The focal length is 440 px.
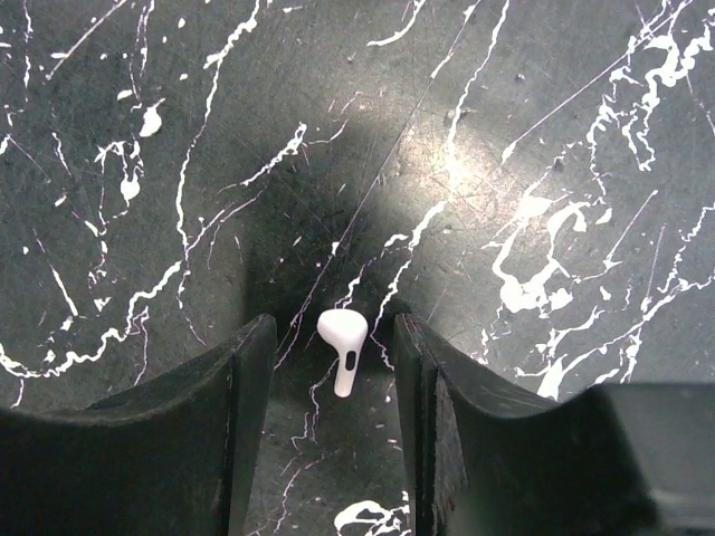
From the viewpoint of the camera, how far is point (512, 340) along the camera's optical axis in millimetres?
154

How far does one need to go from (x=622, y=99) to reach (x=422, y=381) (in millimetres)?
110

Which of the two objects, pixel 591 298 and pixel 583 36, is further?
pixel 591 298

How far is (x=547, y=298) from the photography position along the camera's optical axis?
0.494ft

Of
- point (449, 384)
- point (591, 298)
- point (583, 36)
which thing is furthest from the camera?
point (591, 298)

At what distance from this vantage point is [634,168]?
0.140m

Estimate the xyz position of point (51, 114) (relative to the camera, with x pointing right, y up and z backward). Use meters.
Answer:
(-0.096, 0.049, -0.136)

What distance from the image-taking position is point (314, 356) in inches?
6.14

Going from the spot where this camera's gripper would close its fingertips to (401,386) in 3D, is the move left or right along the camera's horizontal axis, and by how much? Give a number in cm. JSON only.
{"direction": "right", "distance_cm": 2.1}

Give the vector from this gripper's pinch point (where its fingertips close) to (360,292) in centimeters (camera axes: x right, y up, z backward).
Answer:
(0.9, 1.0, -0.1)

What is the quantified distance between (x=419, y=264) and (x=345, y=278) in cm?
2.5

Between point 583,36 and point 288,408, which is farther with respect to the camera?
point 288,408

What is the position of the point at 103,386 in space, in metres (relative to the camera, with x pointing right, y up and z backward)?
(-0.093, -0.042, -0.159)

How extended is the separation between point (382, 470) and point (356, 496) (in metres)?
0.015

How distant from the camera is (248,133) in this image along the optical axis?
0.137 metres

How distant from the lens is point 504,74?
0.436 ft

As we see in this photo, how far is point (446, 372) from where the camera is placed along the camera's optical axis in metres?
0.091

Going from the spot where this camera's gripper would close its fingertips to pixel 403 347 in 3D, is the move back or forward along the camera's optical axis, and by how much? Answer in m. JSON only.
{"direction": "back", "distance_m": 0.027}

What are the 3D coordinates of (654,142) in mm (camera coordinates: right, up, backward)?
(94, 41, -138)

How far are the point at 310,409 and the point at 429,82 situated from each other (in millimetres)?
119

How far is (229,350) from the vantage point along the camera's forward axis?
10.6cm

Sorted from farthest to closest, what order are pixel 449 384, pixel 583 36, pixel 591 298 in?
1. pixel 591 298
2. pixel 583 36
3. pixel 449 384

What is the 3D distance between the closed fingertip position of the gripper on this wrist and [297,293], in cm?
1.6

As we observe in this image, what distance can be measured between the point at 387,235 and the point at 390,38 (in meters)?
0.059

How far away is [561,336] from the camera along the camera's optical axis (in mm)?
154

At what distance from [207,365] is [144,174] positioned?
0.254 feet
